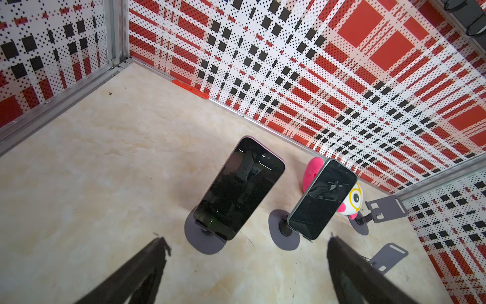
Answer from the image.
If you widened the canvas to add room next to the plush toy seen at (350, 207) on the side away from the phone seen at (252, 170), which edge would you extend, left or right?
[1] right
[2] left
[1]
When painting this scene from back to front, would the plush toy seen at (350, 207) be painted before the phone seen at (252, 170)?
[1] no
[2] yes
[2]
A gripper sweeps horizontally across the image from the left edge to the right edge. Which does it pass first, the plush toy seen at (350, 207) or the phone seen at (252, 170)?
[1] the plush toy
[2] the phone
[2]
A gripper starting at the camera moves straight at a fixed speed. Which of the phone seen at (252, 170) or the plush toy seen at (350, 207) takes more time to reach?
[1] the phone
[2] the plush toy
[2]
